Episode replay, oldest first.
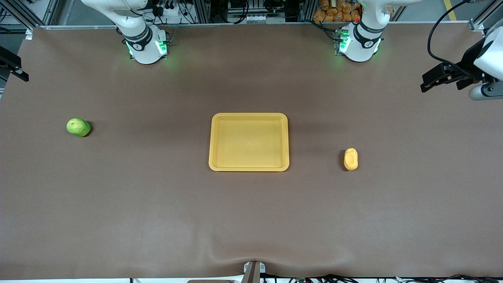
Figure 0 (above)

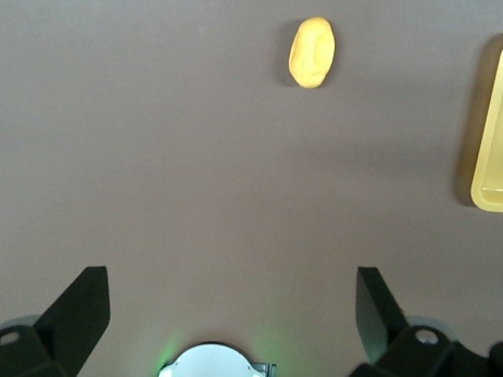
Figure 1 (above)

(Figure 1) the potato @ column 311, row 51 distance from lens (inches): 21
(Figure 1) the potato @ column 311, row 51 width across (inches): 2
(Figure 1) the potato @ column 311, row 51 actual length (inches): 4
